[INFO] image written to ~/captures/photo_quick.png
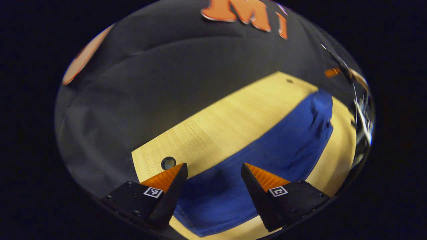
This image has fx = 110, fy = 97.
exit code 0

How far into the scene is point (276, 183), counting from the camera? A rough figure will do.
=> 8 centimeters
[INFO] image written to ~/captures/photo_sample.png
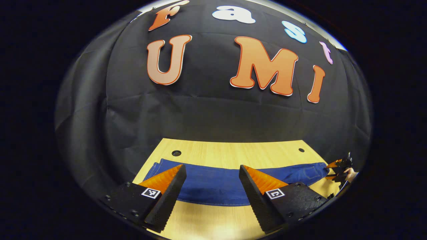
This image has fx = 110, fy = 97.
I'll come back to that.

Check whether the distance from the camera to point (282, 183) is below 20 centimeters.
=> Yes
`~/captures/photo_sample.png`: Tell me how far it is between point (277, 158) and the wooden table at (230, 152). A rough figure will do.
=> 30 centimeters
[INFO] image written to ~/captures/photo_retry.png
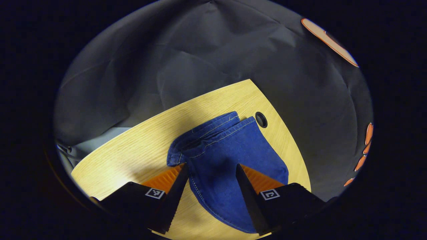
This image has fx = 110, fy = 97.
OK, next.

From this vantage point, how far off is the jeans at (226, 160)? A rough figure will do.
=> 19 centimeters
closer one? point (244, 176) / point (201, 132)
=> Point (244, 176)
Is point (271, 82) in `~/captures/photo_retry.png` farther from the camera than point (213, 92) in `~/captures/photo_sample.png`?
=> No
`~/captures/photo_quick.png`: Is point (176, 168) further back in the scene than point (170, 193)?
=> Yes
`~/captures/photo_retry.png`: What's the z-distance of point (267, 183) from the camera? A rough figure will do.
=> 8 centimeters
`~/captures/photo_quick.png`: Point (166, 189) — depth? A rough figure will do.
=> 8 centimeters
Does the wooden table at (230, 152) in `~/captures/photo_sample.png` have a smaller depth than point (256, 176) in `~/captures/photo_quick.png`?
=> No
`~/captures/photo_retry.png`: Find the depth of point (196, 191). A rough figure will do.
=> 14 centimeters
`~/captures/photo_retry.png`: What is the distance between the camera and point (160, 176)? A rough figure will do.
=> 9 centimeters
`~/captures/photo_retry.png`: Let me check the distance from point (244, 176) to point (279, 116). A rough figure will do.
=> 42 centimeters
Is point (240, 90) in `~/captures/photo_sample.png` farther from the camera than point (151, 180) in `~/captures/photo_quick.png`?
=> Yes
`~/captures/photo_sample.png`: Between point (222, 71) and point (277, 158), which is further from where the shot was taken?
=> Point (277, 158)
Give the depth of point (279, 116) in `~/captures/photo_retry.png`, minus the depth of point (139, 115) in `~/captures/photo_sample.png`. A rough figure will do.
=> -12 centimeters
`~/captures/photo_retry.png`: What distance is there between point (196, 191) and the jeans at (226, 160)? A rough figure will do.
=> 9 centimeters
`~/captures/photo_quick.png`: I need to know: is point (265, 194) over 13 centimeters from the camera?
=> No
